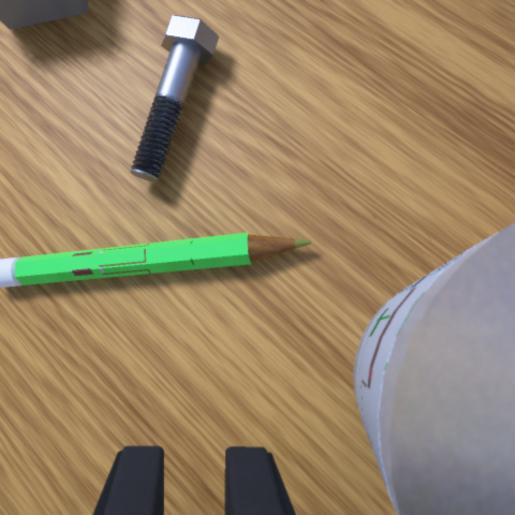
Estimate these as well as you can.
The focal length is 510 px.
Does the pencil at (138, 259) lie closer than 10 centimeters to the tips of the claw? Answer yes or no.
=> yes
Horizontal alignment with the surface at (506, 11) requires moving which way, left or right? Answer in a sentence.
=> The surface at (506, 11) lies to the gripper's right.
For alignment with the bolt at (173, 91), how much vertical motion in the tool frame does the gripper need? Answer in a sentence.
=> The vertical component of the bolt at (173, 91)'s offset from the gripper axis, in the wrist image, is 9.9 centimeters up.
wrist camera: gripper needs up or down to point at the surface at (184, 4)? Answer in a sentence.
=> For the fingers to point right at the surface at (184, 4), the wrist-cam view says move up.
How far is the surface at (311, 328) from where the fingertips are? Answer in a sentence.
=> The surface at (311, 328) is located 5.7 centimeters from the end effector's fingertips.
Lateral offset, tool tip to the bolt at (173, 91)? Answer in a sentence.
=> I need to move sideways to line up with the bolt at (173, 91), and the move is 0.7 centimeters to the left.
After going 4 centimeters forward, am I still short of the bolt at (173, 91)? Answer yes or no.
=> yes
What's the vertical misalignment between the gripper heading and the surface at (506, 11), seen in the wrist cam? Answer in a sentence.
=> The vertical component of the surface at (506, 11)'s offset from the gripper axis, in the wrist image, is 11.9 centimeters up.
